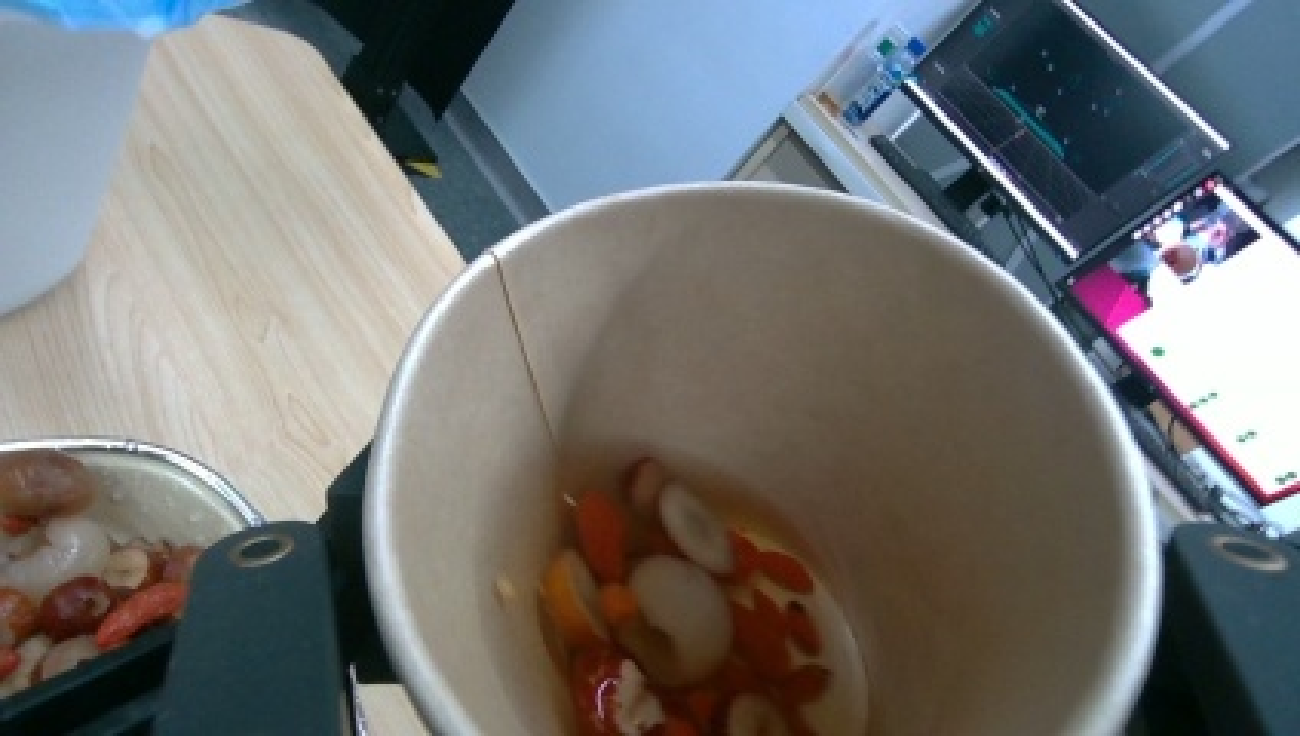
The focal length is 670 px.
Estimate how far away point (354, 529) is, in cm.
7.3
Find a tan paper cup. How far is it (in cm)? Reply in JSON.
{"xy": [746, 329], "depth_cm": 11.1}
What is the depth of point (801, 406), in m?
0.12
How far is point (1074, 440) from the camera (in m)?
0.07
